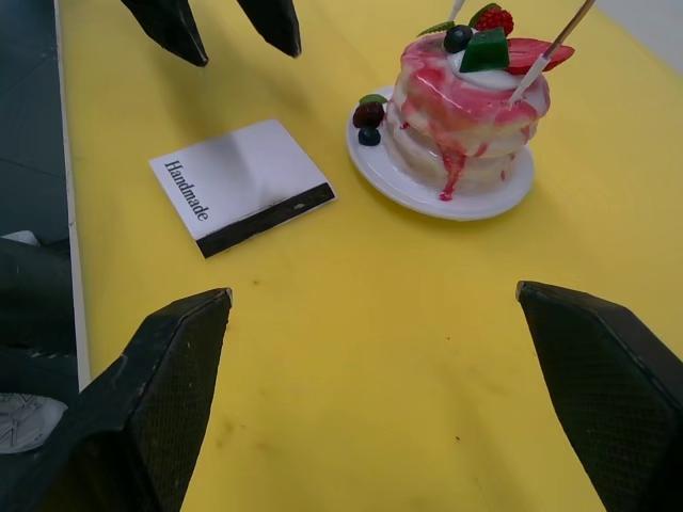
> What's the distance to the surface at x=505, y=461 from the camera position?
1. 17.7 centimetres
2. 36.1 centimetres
1
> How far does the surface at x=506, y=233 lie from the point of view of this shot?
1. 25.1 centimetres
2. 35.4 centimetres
1
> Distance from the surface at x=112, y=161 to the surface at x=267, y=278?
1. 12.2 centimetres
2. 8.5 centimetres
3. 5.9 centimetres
1
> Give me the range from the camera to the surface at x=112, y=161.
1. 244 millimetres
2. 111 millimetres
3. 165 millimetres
1
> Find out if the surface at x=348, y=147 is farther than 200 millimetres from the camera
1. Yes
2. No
1
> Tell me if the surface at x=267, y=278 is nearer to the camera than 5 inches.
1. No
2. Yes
1
